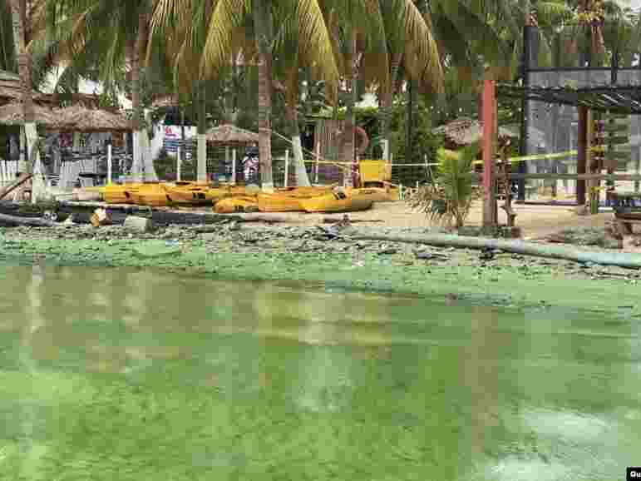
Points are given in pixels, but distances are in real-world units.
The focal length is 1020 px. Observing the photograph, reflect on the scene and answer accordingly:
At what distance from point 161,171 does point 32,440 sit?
25.8m

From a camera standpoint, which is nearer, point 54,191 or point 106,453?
point 106,453

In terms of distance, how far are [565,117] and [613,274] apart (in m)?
8.90

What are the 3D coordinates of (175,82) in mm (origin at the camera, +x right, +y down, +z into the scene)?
(-3005, -3253, 21116)

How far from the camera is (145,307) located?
9.85m

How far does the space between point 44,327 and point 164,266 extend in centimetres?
396

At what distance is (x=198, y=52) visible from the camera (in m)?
20.2

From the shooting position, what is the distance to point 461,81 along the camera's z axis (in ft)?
91.8

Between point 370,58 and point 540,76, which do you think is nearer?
point 540,76

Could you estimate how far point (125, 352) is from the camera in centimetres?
782

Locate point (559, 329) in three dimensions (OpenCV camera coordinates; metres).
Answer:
(1.99, 0.74, 8.57)

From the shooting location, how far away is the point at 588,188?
17634mm

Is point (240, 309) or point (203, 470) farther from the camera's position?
point (240, 309)

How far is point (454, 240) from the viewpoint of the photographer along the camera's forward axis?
13.2m

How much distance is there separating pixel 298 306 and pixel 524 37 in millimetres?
11949

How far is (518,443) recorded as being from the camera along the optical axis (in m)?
5.40

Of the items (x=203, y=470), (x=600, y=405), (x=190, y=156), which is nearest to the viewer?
(x=203, y=470)

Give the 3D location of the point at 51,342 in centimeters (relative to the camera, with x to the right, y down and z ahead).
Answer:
(-215, 81, 816)

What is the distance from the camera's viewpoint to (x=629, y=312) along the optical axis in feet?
30.1

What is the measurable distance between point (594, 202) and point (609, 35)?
1882 cm

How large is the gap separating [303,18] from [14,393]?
43.7ft

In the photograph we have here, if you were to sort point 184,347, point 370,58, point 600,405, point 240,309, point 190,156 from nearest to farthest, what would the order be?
1. point 600,405
2. point 184,347
3. point 240,309
4. point 370,58
5. point 190,156

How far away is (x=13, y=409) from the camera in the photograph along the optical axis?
6.14 metres
